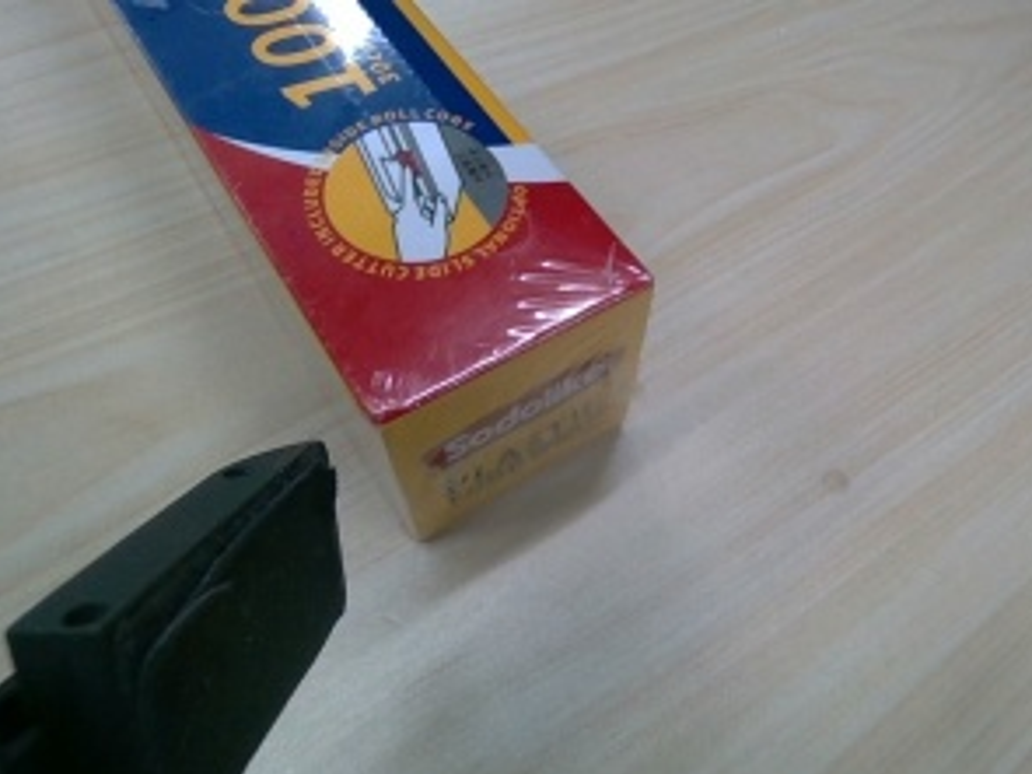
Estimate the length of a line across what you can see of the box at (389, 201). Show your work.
Actual size ≈ 4.9 cm
Edge pixels: (278, 266), (521, 126)
Size in pixels = sqrt((521 - 278)^2 + (266 - 126)^2) = 280 px
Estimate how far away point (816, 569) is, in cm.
16.0
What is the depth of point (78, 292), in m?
0.169
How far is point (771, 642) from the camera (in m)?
0.152
